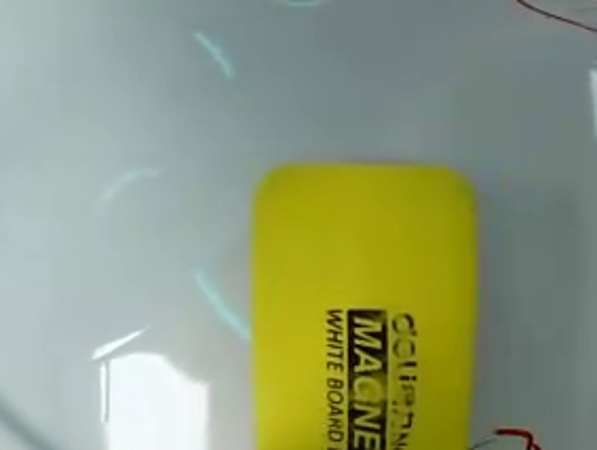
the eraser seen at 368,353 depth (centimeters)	8.2
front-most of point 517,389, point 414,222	point 414,222
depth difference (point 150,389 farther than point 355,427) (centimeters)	4.3
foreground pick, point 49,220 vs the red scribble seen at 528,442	red scribble seen at 528,442
